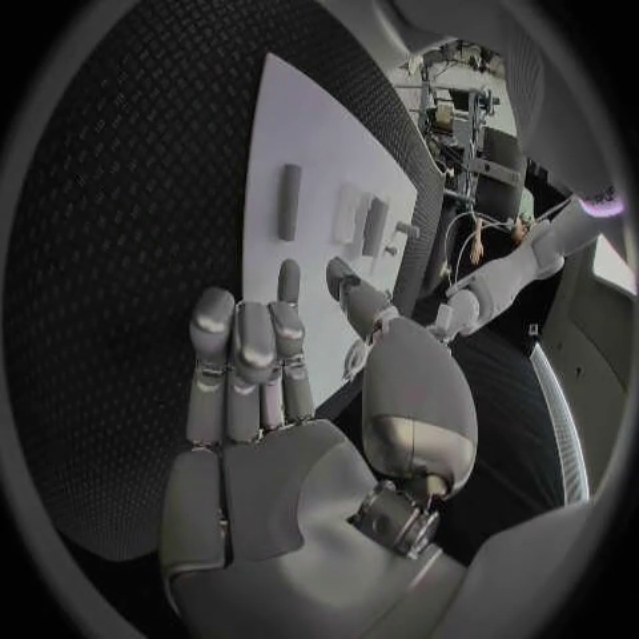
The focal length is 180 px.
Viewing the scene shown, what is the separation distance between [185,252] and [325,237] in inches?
5.63

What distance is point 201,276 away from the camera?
122mm

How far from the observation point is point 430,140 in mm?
896

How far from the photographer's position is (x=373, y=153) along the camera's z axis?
0.651 feet

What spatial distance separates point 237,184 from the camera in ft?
0.377

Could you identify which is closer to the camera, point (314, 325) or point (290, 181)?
point (290, 181)

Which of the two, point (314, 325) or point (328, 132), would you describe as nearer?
point (328, 132)

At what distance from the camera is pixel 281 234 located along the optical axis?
0.468 ft

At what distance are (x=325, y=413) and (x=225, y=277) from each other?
36.4 cm

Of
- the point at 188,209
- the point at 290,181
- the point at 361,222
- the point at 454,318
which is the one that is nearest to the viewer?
the point at 188,209

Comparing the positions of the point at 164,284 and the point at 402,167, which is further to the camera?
the point at 402,167

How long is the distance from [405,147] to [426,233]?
0.327 m

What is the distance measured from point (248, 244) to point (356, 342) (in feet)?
0.928

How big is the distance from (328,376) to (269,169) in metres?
0.284

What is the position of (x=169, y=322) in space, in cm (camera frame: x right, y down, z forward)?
(-11.6, 0.4, 11.4)

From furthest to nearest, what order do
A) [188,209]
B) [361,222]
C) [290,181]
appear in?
[361,222] > [290,181] > [188,209]

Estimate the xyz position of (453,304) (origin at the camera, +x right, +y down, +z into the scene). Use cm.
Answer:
(33.8, -2.6, 36.5)

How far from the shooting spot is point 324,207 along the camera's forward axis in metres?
0.177

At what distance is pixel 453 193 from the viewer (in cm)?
84.7

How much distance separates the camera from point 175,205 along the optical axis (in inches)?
3.54

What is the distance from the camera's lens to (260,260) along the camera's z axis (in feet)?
0.490

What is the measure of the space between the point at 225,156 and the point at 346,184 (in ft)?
0.450

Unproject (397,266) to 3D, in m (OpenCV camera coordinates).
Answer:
(0.191, -0.096, 0.392)
